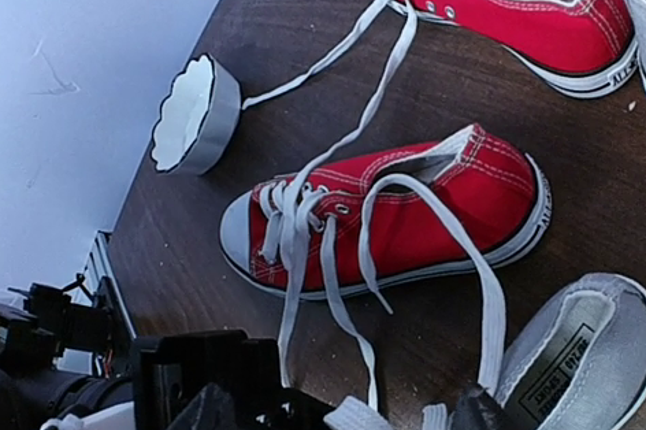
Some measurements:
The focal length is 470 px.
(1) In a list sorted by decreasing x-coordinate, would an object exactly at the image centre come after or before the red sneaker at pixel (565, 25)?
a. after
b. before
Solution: a
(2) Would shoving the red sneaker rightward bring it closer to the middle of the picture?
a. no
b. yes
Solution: a
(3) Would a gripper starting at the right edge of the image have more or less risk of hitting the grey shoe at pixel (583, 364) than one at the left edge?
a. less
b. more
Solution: b
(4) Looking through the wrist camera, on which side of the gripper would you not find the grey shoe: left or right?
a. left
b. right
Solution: a
